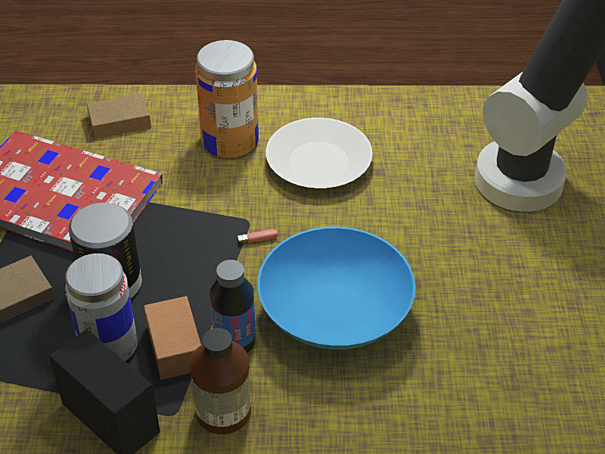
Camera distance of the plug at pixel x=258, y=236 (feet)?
roughly 4.3 feet
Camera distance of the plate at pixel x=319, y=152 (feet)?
roughly 4.7 feet
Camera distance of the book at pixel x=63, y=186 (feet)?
roughly 4.4 feet
